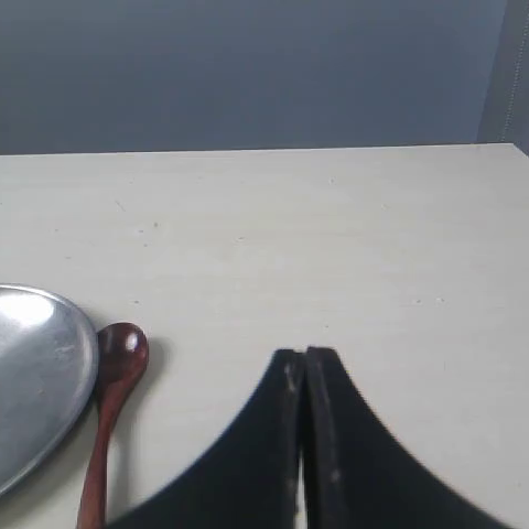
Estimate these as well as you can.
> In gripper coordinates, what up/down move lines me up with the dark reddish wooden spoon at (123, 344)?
Down by 11.7 cm
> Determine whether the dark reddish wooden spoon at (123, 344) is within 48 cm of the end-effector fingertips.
Yes
